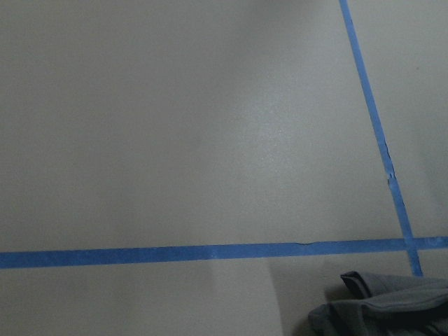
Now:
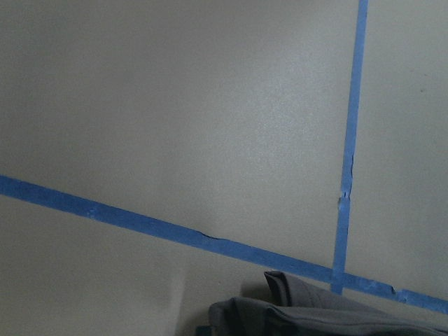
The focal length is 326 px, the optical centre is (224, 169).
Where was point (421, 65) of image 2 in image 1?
[410, 47]
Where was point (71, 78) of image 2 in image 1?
[158, 157]
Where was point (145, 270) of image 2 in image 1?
[268, 285]
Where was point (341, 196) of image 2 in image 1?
[388, 177]
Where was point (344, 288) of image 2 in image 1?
[418, 250]
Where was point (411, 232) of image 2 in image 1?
out of view
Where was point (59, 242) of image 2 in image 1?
[201, 284]
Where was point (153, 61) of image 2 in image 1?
[210, 122]
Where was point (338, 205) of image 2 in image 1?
[389, 185]
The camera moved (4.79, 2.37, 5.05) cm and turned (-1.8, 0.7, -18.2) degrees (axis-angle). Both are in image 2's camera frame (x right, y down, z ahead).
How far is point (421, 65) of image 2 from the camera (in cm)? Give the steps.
In image 1: (410, 47)
Lens distortion: small
Corrected for the turn = (410, 47) rotated by (1.8, -0.7, 18.2) degrees = (437, 100)
Parallax in y = 100 - 65 = 35 px
Pixels from centre = 100 - 169 = -69 px
Depth = (focal length * move down - pixels from centre * move ahead) / parallax = (326 * 2.37 - (-69) * 5.05) / 35 = (772.62 - (-348.45)) / 35 = 1121.07 / 35 = 32.0 cm
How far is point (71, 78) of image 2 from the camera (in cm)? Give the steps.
In image 1: (158, 157)
Lens distortion: small
Corrected for the turn = (158, 157) rotated by (1.8, -0.7, 18.2) degrees = (162, 126)
Parallax in x = 162 - 71 = 91 px
Pixels from centre = 162 - 224 = -62 px
Depth = (focal length * move right - pixels from centre * move ahead) / parallax = (326 * 4.79 - (-62) * 5.05) / 91 = (1561.54 - (-313.1)) / 91 = 1874.64 / 91 = 20.6 cm
